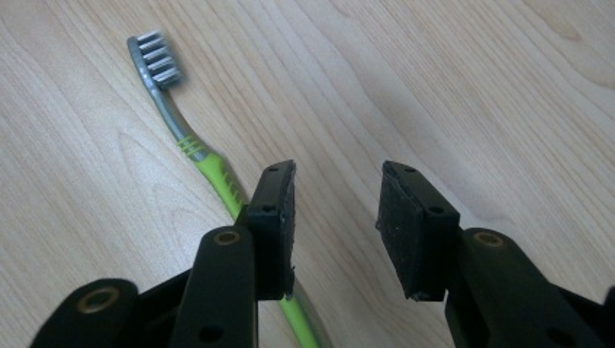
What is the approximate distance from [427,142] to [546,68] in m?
0.080

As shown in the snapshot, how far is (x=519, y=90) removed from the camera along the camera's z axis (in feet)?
0.547

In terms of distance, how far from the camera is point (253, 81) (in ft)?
0.522

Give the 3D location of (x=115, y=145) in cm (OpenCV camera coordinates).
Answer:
(-9.3, -1.4, 15.2)

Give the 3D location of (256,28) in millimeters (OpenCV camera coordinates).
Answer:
(-26, -75, 162)

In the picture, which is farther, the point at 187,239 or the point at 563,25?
the point at 563,25

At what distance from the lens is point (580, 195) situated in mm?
163

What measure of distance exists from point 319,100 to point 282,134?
0.084 ft

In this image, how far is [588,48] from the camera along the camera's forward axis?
17.2cm

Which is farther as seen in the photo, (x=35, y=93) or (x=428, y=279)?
(x=35, y=93)

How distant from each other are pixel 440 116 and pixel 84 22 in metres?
0.187

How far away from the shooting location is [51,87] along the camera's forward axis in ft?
0.502

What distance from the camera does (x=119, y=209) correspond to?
0.490 ft

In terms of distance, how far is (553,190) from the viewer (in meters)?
0.163

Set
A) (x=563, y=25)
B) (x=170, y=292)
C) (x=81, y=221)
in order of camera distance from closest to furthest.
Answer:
(x=170, y=292)
(x=81, y=221)
(x=563, y=25)

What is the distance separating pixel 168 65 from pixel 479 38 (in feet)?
0.526

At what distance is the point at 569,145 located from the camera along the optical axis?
0.165 m

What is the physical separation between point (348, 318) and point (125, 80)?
160 mm

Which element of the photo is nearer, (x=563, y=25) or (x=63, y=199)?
(x=63, y=199)

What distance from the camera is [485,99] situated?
0.542 ft

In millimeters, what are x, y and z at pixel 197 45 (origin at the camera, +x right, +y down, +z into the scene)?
(-55, -65, 159)

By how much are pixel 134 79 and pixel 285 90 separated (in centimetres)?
7.5

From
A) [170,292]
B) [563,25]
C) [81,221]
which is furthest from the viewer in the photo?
[563,25]
